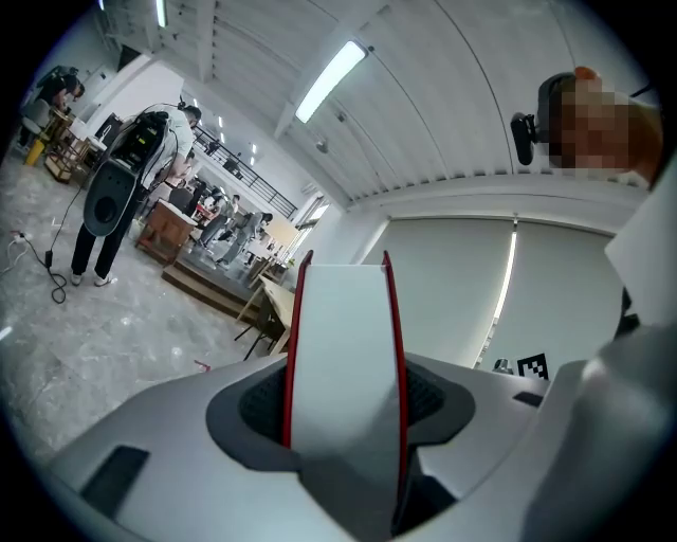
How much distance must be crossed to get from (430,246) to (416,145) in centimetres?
118.5

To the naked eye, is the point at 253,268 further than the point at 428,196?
Yes

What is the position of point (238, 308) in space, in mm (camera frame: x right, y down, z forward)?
(-1535, 547, 2137)

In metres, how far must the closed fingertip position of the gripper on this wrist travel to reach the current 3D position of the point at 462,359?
1.406

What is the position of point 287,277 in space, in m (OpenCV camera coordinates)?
(-1.200, 0.125, 3.487)

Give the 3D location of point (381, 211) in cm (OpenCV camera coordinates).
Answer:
(65.6, -98.5, 243.0)

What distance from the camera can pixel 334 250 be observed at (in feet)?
9.061

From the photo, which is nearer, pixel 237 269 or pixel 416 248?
pixel 416 248

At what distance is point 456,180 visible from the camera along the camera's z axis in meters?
1.475

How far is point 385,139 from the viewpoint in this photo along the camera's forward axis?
5.143 ft

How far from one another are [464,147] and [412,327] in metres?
1.888

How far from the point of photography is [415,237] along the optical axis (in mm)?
1928

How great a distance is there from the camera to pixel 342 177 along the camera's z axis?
2702 millimetres

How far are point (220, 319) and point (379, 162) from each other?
3006mm

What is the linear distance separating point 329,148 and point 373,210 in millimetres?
1249

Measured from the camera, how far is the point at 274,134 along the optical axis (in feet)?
6.910

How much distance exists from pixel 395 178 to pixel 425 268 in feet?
4.643

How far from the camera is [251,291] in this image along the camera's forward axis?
2851 mm

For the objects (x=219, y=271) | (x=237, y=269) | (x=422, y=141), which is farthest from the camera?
(x=237, y=269)

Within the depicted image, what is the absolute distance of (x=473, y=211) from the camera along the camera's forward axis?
1.389 meters

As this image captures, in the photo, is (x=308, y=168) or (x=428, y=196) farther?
(x=308, y=168)

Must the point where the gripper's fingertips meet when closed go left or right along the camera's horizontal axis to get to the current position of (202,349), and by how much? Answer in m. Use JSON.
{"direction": "left", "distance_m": 1.242}

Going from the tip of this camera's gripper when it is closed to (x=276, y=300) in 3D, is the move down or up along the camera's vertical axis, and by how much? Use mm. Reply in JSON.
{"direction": "down", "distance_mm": 196}

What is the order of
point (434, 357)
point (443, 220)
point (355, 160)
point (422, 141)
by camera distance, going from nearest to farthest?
point (434, 357), point (422, 141), point (443, 220), point (355, 160)

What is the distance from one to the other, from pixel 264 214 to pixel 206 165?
12.634ft

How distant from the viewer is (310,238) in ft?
13.219

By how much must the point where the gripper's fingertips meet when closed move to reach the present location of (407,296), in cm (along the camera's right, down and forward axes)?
(70.0, 20.6, 148.6)
